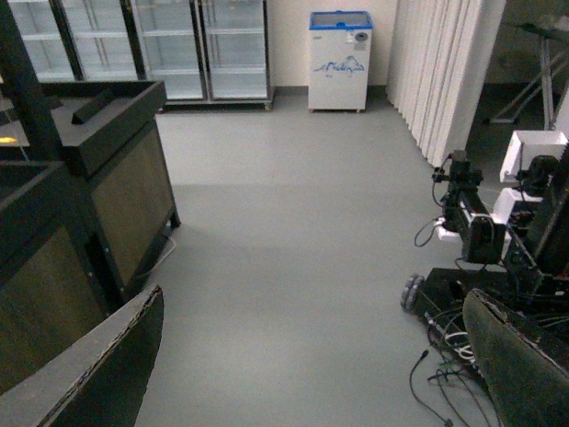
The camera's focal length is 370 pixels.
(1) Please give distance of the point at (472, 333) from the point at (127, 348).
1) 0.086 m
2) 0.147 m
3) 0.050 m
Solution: 1) 0.086 m
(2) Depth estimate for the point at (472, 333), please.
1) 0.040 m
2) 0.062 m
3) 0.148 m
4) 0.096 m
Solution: 4) 0.096 m
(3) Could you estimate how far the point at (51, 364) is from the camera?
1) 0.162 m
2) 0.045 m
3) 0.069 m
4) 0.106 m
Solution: 3) 0.069 m
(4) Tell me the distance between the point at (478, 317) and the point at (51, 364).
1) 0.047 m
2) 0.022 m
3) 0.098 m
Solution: 3) 0.098 m
